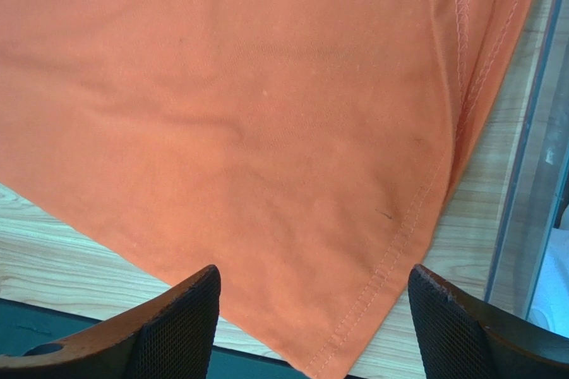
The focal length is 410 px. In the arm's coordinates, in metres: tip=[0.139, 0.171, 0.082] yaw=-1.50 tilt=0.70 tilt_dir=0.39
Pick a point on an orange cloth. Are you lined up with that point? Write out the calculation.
Orange cloth: pixel (227, 130)
Spot straight below the gripper: (353, 229)
Error right in the image ≈ -0.070 m
Error up in the image ≈ 0.052 m
Image right, in the arm's axes = (cos(yaw), sin(yaw)) = (cos(-1.50), sin(-1.50)) = (0.071, -0.997)
Image up, in the arm's axes = (-sin(yaw), cos(yaw)) = (0.997, 0.071)
Move = error right × image right + error up × image up = -0.070 × (0.071, -0.997) + 0.052 × (0.997, 0.071) = (0.047, 0.073) m
New position = tip + move = (0.139, 0.171) + (0.047, 0.073) = (0.186, 0.244) m
Distance to move = √(0.047² + 0.073²) = 0.087 m
Lined up (within 0.02 m)? 0.087 ≥ 0.02, so no
